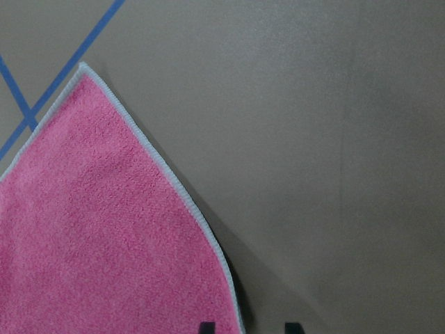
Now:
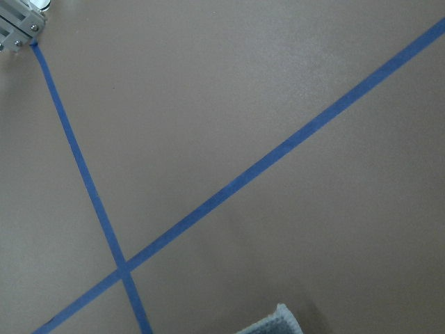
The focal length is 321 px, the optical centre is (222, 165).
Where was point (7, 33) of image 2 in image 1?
out of view
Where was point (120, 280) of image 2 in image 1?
[27, 127]
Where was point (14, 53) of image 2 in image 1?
out of view
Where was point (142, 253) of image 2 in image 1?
[43, 97]
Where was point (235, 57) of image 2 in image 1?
out of view
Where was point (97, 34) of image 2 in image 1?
out of view
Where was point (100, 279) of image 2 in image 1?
[12, 133]
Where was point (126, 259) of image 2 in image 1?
[31, 108]
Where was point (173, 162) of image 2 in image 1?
[63, 10]
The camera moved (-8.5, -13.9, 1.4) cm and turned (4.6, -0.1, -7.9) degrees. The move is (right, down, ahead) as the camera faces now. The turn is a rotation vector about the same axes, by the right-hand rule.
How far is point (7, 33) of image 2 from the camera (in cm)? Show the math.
Match in image 1: out of view, so can't triangulate
Depth ≈ 43.7 cm
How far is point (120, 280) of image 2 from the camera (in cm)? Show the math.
Match in image 1: (27, 127)
Lens distortion: small
With the camera's turn undone = (27, 127) rotated by (-4.6, 0.1, 7.9) degrees = (35, 127)
Shift in y = 127 - 280 = -153 px
Pixels from centre = 127 - 165 = -38 px
Depth = (focal length × move down - pixels from centre × move ahead) / shift = (321 × (-13.9) - (-38) × 1.4) / (-153) = (-4461.9 - (-53.2)) / (-153) = -4408.7 / (-153) = 28.8 cm
